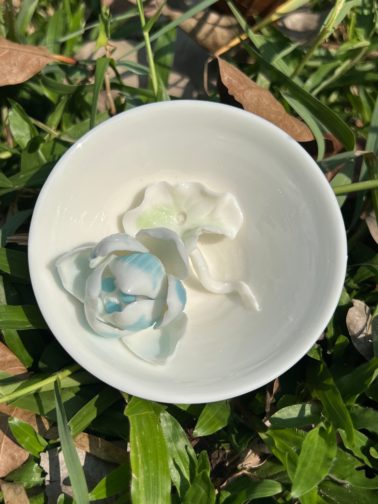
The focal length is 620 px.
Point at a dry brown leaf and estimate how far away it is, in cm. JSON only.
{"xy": [261, 102], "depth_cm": 19.0}
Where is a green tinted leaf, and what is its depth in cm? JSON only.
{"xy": [178, 453], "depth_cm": 17.9}
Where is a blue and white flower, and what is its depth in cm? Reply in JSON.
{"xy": [133, 290], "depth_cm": 16.1}
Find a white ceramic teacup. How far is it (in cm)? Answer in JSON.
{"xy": [255, 256], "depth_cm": 18.3}
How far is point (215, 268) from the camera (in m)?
0.19
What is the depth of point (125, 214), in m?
0.18
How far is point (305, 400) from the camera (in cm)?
19.1
